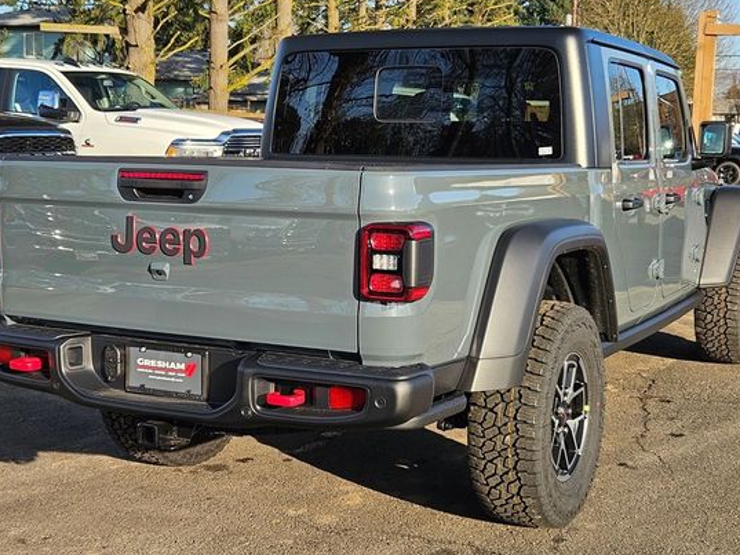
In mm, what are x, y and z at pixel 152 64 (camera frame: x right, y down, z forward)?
(-3858, -3784, 19248)

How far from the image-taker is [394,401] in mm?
3460

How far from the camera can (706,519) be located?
4396 millimetres

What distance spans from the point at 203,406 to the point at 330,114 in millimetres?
2192

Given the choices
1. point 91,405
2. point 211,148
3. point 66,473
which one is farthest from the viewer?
point 211,148

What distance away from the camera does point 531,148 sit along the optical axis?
4967 millimetres

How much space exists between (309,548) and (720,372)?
3922 mm

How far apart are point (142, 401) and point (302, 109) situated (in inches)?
88.4

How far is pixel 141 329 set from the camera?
4.01 metres

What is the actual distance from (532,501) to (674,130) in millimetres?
2940

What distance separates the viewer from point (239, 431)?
426 cm

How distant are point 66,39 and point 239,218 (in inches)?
1157

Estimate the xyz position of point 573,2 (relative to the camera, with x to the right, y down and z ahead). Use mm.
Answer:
(8314, -11234, 44358)

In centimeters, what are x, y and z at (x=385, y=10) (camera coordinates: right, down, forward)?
(41, -721, 2933)

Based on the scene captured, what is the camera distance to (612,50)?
526 centimetres

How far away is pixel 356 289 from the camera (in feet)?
11.7

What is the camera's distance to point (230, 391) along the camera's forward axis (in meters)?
3.80

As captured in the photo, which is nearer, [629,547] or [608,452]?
[629,547]

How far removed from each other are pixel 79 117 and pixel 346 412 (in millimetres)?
9661

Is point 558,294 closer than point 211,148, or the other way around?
point 558,294

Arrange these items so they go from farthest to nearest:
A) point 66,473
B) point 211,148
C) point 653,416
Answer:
point 211,148, point 653,416, point 66,473

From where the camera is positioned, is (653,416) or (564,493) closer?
(564,493)

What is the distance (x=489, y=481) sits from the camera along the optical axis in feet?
13.4
